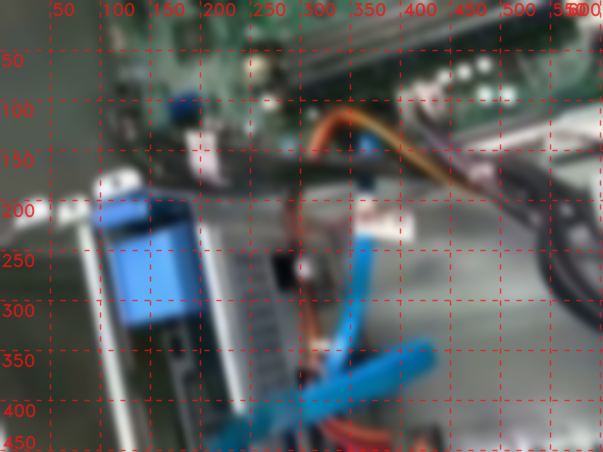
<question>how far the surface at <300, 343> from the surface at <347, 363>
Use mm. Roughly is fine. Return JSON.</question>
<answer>{"value_mm": 27}</answer>
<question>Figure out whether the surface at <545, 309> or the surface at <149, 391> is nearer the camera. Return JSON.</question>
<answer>{"value": "surface at <149, 391>"}</answer>
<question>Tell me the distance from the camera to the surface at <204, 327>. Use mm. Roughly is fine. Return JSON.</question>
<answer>{"value_mm": 234}</answer>
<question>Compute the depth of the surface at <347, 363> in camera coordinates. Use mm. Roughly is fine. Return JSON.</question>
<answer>{"value_mm": 301}</answer>
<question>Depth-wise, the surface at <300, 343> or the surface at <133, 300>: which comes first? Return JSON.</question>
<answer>{"value": "surface at <133, 300>"}</answer>
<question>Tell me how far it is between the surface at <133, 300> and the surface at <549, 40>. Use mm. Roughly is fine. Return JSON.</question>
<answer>{"value_mm": 217}</answer>
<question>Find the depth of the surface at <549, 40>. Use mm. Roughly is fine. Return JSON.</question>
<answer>{"value_mm": 323}</answer>
